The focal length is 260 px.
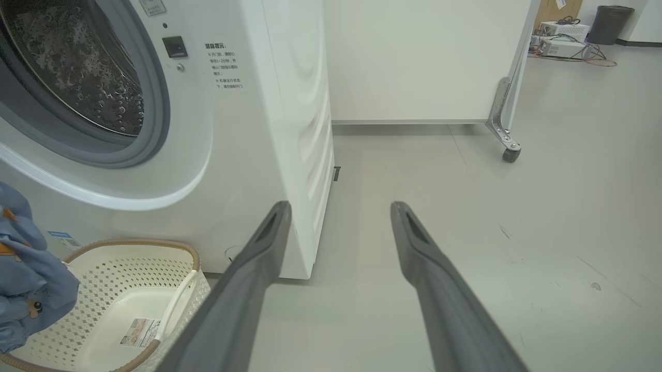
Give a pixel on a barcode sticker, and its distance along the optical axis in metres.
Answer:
(137, 331), 0.510 metres

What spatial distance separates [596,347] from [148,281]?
89.7cm

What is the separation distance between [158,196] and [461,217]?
27.62 inches

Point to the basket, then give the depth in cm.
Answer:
(104, 269), 52.8 cm

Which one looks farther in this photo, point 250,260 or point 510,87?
point 510,87

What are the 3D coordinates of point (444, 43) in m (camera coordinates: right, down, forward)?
(0.376, -0.524, 0.788)

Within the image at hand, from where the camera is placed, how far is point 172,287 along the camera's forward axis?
57.0 centimetres

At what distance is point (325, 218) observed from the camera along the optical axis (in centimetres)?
73.2

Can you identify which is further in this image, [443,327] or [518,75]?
[518,75]

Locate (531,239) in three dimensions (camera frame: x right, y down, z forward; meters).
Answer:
(0.500, 0.078, 0.599)

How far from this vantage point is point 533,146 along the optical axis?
35.83 inches

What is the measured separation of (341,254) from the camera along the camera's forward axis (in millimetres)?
627

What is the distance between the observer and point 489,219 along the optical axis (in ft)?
2.174

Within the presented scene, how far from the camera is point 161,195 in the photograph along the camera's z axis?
1.412 feet

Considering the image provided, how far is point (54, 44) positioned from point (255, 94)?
1.381 feet

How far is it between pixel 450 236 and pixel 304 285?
1.252ft

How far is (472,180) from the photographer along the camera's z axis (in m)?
0.796

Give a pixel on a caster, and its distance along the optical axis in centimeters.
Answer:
[509,155], 83.4 centimeters

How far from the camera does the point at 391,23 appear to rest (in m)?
0.772

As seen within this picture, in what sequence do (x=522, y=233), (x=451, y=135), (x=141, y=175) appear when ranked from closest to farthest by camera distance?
(x=141, y=175) → (x=522, y=233) → (x=451, y=135)

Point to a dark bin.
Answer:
(610, 21)
